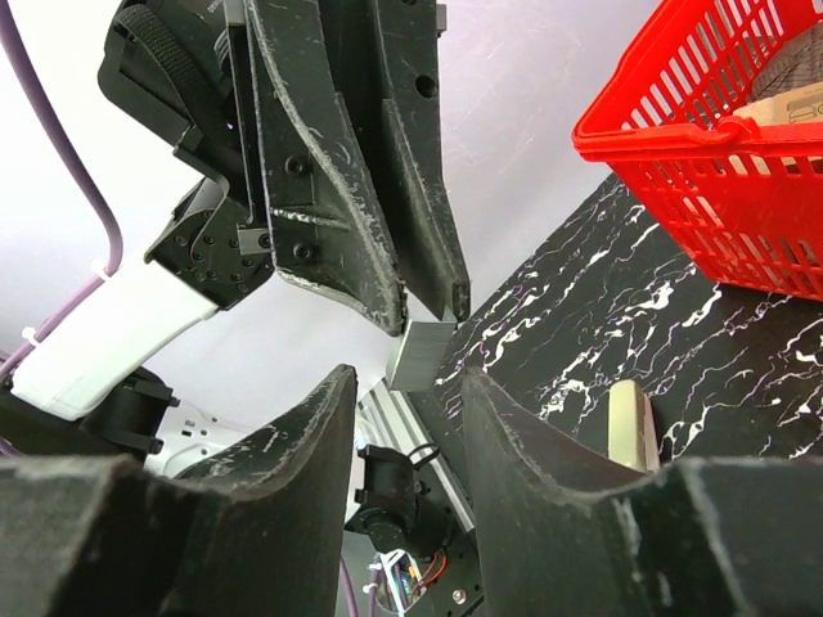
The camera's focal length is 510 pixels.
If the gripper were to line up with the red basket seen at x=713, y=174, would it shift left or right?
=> right
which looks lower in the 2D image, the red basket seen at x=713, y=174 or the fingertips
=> the fingertips
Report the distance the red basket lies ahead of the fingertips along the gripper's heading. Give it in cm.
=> 23.8
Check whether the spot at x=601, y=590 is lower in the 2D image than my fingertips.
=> yes
